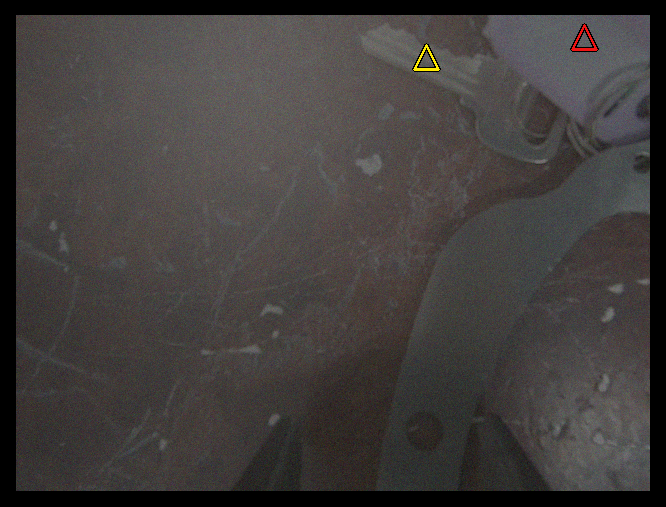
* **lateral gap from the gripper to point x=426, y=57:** 1.1 centimetres to the right
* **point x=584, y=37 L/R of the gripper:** right
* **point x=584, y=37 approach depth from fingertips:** 2.6 centimetres
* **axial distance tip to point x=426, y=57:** 4.4 centimetres
